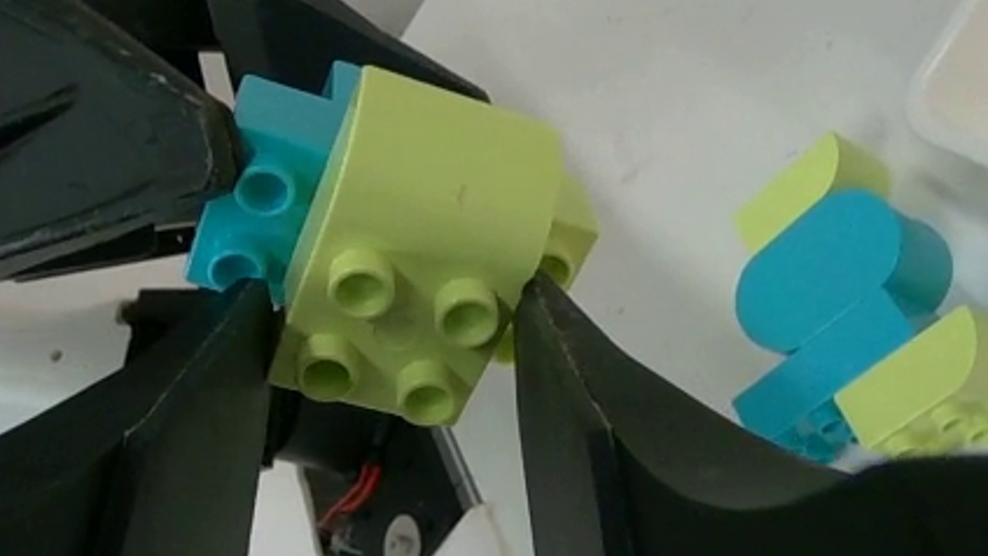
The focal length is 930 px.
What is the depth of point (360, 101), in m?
0.133
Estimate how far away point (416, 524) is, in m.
0.461
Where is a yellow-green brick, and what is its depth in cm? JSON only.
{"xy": [428, 185], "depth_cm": 13.1}
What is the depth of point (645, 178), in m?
0.420
